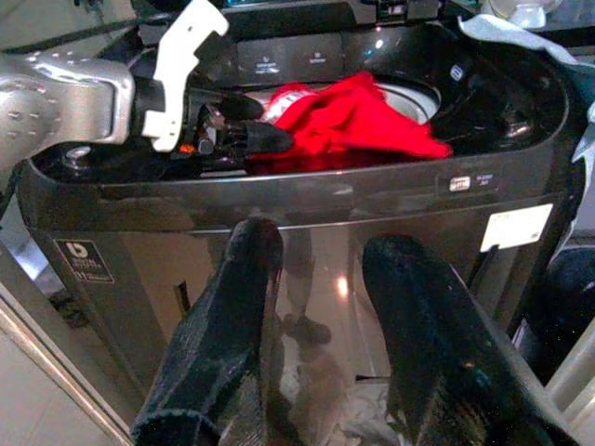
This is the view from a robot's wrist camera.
- Which one's nearer, the point at (54, 356) or the point at (156, 226)? Answer in JSON.
- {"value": "point at (156, 226)"}
- Which one's nearer, the point at (437, 83) or the point at (100, 159)? Answer in JSON.
- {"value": "point at (100, 159)"}
- Which one's nearer, the point at (63, 230) or the point at (330, 150)? Answer in JSON.
- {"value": "point at (63, 230)"}
- I want to know how far the point at (275, 204) is from the camera. Report lengths in centimeters. Answer in JSON.
- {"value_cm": 30.7}
- How far off is the point at (54, 356) from the point at (156, 226) (centimeters)? Answer in JSON.
- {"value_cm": 27.3}
